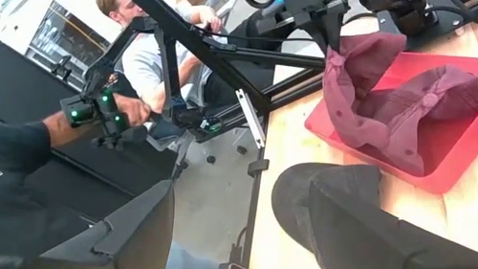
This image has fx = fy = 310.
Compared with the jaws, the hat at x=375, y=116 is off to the right.
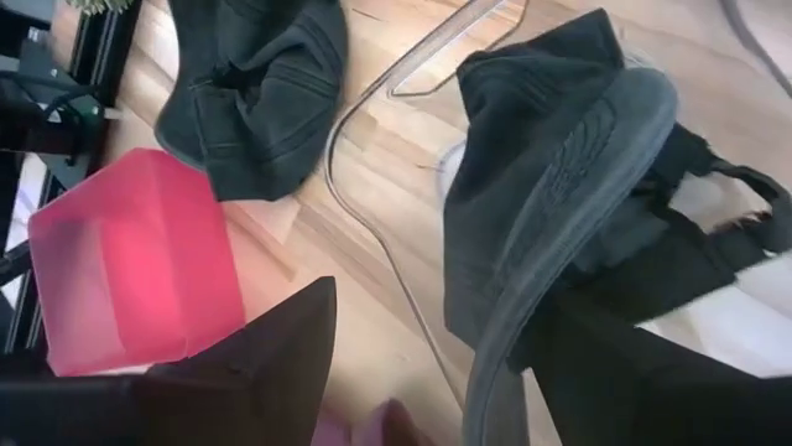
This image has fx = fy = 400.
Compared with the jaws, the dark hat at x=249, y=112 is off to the left.
